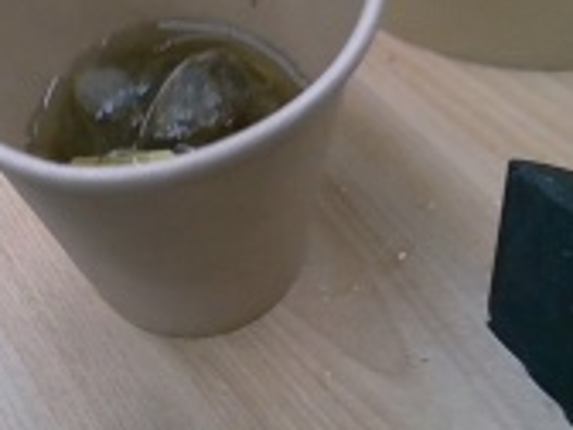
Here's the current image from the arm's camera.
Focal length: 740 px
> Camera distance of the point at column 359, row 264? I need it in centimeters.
17.6
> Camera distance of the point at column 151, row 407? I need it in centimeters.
15.8
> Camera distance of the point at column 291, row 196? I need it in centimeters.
12.0
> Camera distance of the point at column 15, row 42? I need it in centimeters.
13.3
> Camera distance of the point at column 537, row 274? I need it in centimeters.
9.6
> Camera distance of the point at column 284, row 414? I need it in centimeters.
15.8
